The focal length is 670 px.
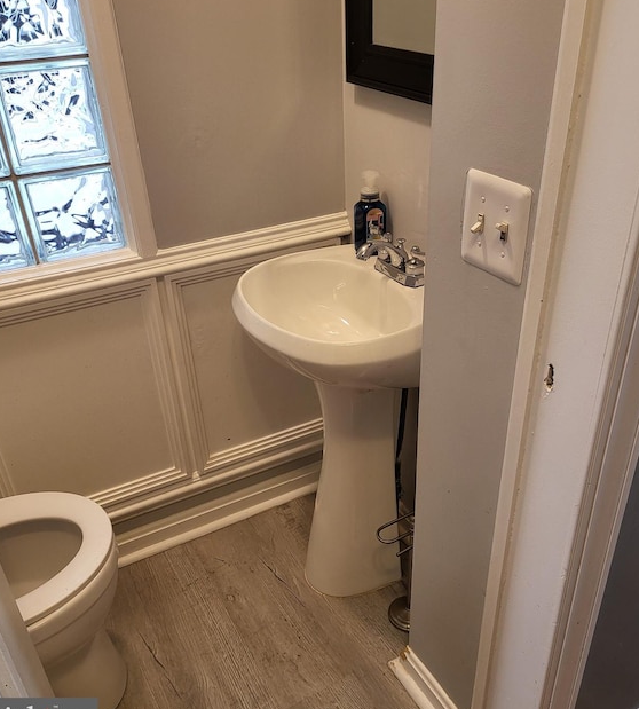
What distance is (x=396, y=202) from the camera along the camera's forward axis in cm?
149

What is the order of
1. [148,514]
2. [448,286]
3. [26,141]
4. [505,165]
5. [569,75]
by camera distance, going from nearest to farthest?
[569,75] < [505,165] < [448,286] < [26,141] < [148,514]

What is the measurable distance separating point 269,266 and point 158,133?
0.37 metres

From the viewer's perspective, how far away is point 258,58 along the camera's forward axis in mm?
1444

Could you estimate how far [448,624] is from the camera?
1252 millimetres

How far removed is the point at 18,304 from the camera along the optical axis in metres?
1.41

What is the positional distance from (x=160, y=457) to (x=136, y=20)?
1.02m

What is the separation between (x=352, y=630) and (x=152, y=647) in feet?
1.52

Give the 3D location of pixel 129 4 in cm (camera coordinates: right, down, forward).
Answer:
(-37, -68, 128)

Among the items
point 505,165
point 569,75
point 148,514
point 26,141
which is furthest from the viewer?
point 148,514

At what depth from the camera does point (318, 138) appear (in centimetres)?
159

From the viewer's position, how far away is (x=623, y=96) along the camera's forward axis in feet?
2.03

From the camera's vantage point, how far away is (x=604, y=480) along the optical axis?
0.82 meters

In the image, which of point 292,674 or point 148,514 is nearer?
point 292,674

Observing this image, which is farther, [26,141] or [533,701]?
[26,141]

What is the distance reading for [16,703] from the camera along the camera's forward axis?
673mm

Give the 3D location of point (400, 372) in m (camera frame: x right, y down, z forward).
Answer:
(0.15, 0.03, 1.21)

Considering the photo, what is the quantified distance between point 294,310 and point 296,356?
12.9 inches

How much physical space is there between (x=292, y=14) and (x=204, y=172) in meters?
0.39

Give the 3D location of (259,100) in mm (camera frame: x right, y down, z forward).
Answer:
(-135, -572, 1486)

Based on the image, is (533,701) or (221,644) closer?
(533,701)

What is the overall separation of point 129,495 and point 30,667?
0.94 metres

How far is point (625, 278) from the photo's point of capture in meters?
0.67
